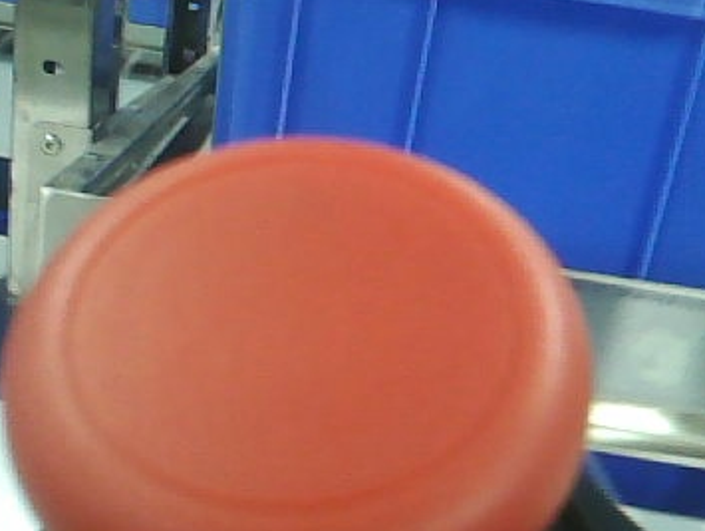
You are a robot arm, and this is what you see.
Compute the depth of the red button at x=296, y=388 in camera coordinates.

2.9 in

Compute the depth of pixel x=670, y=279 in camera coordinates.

21.1 in

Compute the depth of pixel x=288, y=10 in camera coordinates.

19.1 in

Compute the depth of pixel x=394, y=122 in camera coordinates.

20.0 in

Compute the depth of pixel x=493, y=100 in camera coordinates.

19.9 in

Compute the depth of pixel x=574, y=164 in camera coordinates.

20.4 in

